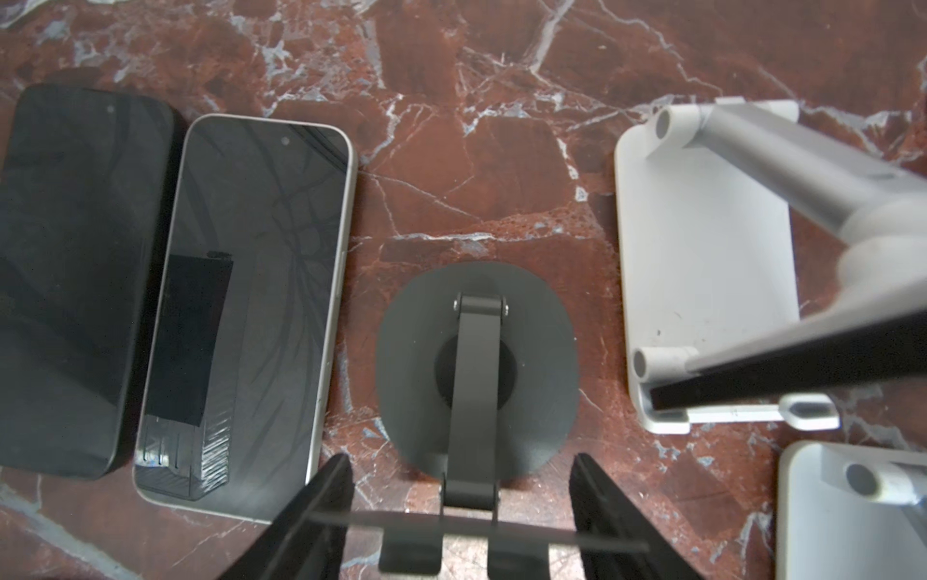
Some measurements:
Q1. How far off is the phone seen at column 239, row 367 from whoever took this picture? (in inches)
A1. 5.0 in

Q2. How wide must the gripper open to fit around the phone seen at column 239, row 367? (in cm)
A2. 7.2 cm

